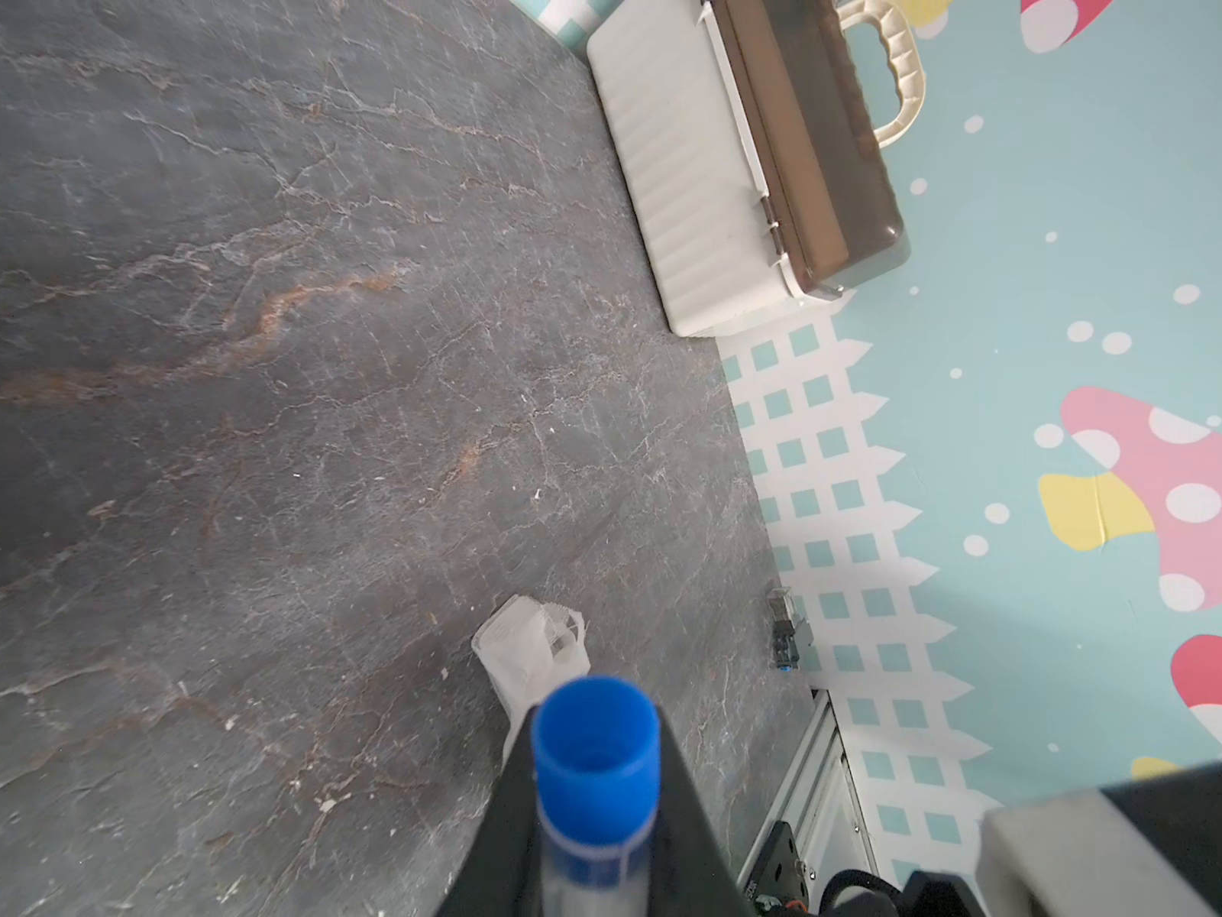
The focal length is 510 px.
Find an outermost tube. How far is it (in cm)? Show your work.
Location: (594, 727)
Edge pixels: (535, 761), (659, 761)
Size in the image = 659 - 535 = 124 px
Real size ~ 1.6 cm
Depth = focal length * real size / size in the image = 510 * 1.6 / 124 = 6.6 cm
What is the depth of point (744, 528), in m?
0.565
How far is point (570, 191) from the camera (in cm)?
44.5
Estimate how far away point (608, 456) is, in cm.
39.6
